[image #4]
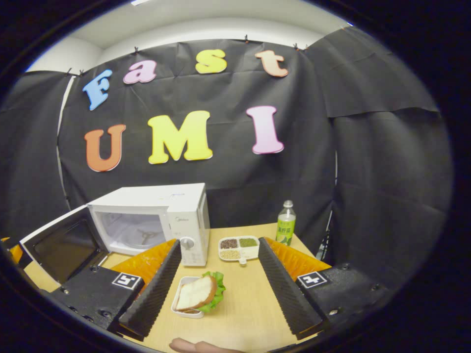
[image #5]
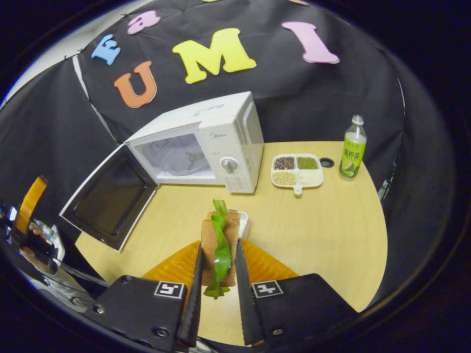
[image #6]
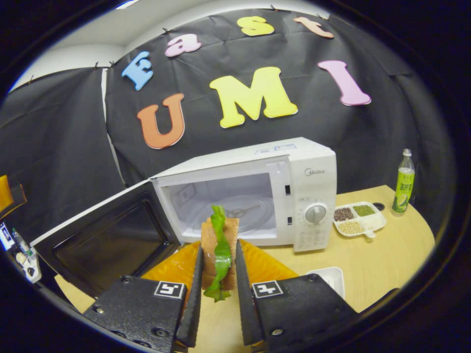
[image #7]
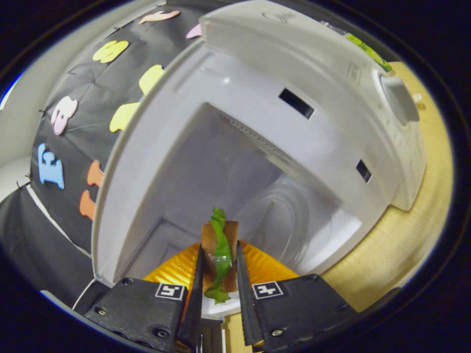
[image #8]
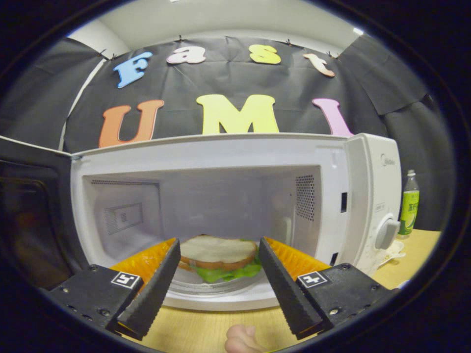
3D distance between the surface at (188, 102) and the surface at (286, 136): 21.1 in
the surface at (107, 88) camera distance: 18.2 in
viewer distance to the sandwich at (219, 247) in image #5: 4.5 in
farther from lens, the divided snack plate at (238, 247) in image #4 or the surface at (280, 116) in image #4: the surface at (280, 116) in image #4
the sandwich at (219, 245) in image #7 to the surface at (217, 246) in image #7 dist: 0.1 in
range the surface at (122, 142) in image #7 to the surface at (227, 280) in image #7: 5.3 in
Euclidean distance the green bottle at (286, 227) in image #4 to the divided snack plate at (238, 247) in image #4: 7.6 in
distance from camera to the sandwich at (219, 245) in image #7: 4.6 in
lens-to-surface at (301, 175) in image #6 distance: 9.6 in
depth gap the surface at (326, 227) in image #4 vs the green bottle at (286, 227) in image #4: 16.5 in
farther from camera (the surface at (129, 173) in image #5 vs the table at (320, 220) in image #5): the surface at (129, 173) in image #5
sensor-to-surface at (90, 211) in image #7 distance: 16.7 in
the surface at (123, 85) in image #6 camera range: 24.5 in
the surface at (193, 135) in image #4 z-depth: 29.4 in
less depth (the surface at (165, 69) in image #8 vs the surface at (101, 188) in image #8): the surface at (101, 188) in image #8
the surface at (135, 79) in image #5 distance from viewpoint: 21.1 in
